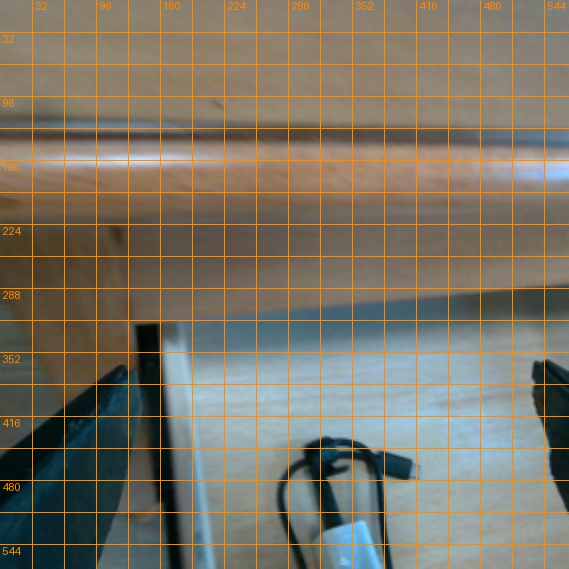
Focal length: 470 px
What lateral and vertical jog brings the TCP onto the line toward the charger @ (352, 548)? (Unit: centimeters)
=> Right: 2.4 cm / down: 16.6 cm
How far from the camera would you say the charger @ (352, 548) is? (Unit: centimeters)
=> 23.9 cm
